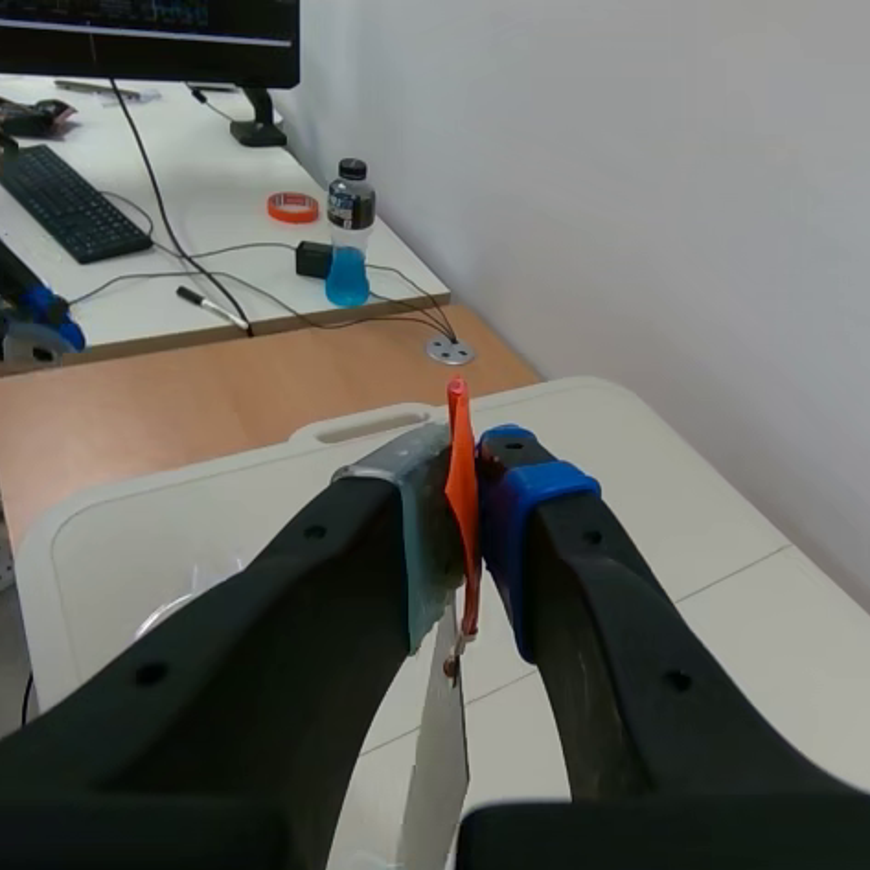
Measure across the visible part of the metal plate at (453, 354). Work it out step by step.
Actual span ≈ 7.4 cm
Edge pixels: (428, 344), (474, 358)
Span in pixels = √((474 − 428)² + (358 − 344)²) = 48 px
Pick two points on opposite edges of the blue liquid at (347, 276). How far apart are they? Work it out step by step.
Actual span ≈ 8.8 cm
Edge pixels: (347, 249), (347, 306)
Span in pixels = 306 − 249 = 57 px
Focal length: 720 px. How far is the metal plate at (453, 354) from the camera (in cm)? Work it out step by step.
Depth = focal length × actual span / span in pixels = 720 × 7.4 / 48 = 111.0 cm
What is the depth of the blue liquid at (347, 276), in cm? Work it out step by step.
Depth = focal length × actual span / span in pixels = 720 × 8.8 / 57 = 111.2 cm
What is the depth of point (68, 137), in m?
1.357
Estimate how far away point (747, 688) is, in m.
0.511
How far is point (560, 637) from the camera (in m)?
0.089
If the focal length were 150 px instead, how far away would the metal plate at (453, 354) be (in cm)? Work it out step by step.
Depth = focal length × actual span / span in pixels = 150 × 7.4 / 48 = 23.1 cm
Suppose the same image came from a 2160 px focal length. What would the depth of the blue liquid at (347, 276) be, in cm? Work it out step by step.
Depth = focal length × actual span / span in pixels = 2160 × 8.8 / 57 = 333.5 cm
